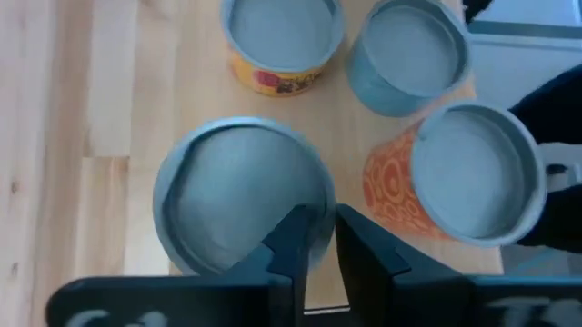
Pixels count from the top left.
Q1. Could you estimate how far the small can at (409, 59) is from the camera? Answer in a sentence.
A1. Judging by eye, the small can at (409, 59) is 16.0 centimetres from the camera.

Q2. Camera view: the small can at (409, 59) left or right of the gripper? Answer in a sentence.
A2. With the gripper as reference, the small can at (409, 59) sits to the right.

